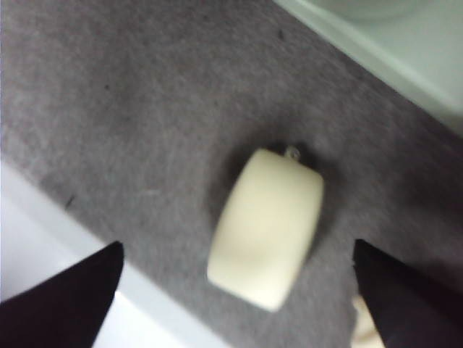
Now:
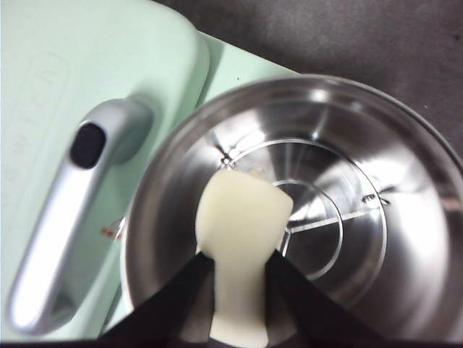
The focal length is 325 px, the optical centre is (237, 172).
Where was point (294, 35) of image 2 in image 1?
out of view
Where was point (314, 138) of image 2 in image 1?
out of view
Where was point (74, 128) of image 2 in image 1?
out of view
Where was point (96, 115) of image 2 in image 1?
out of view
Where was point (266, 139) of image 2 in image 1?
out of view
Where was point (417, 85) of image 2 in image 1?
out of view
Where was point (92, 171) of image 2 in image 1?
out of view
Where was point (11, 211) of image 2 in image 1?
out of view
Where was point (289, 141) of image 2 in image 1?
out of view
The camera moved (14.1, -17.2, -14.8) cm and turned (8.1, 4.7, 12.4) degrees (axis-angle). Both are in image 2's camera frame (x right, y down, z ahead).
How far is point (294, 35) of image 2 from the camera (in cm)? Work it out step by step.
In image 1: out of view, so can't triangulate
Depth by eye ≈ 26.9 cm
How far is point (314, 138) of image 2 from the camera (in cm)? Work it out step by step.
In image 1: out of view, so can't triangulate
Depth by eye ≈ 16.5 cm
